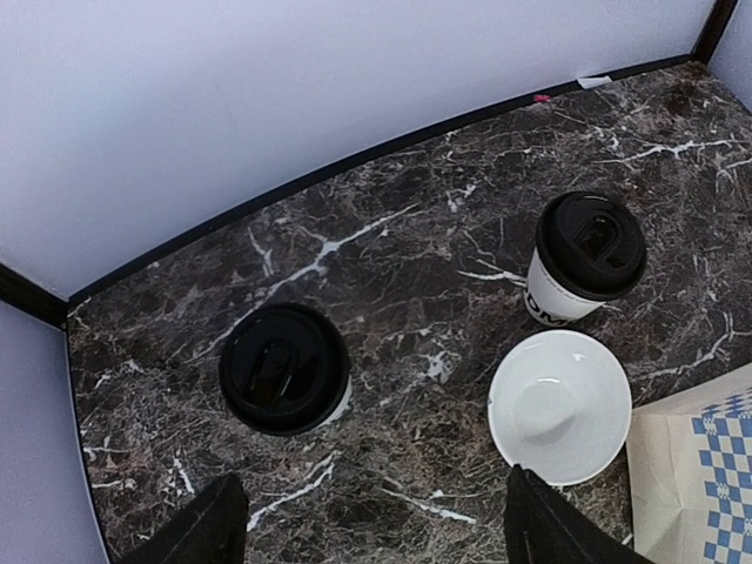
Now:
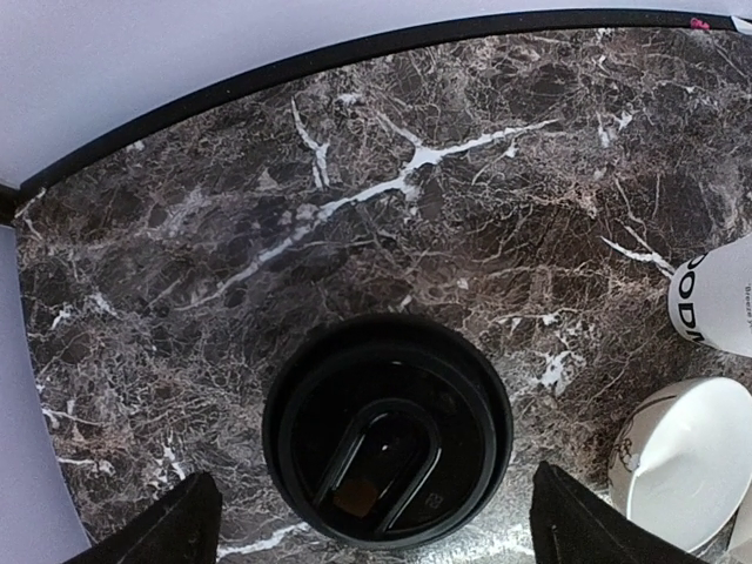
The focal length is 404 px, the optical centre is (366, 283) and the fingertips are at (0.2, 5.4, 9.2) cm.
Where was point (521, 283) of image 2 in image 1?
[400, 312]
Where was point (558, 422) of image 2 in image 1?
[449, 402]
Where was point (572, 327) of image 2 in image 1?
[444, 334]
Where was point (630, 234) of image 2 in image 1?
[481, 264]
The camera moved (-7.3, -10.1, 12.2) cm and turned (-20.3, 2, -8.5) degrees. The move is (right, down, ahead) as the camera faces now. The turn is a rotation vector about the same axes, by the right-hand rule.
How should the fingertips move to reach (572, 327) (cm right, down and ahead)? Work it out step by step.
Same point in image 1: (444, 334)
Lens distortion: too large to triangulate
Depth ≈ 23.6 cm
Right of the camera ≈ 13.3 cm
Down from the camera ≈ 2.8 cm
From the fingertips = (right, down, depth) - fingertips = (13.3, 2.8, 23.6) - (0.2, 5.4, 9.2) = (13.1, -2.6, 14.4) cm
Would closing now pinch that exact spot? no
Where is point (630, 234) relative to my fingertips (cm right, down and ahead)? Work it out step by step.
Same point in image 1: (481, 264)
Lens distortion: too large to triangulate
Depth ≈ 23.7 cm
Right of the camera ≈ 18.3 cm
Down from the camera ≈ -3.4 cm
From the fingertips = (right, down, depth) - fingertips = (18.3, -3.4, 23.7) - (0.2, 5.4, 9.2) = (18.1, -8.8, 14.5) cm
Would closing now pinch that exact spot? no
